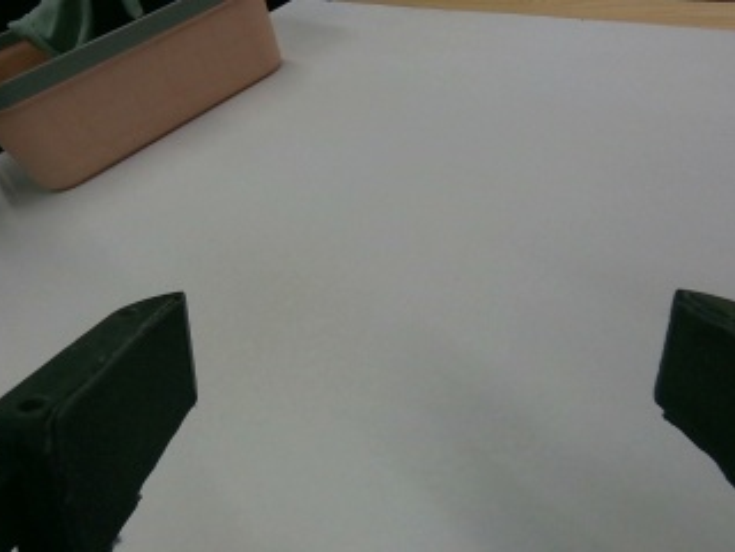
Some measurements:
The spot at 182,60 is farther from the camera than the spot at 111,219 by 5.8cm.
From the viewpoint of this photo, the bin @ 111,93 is 39.1cm away.
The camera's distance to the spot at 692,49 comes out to 31.9cm.
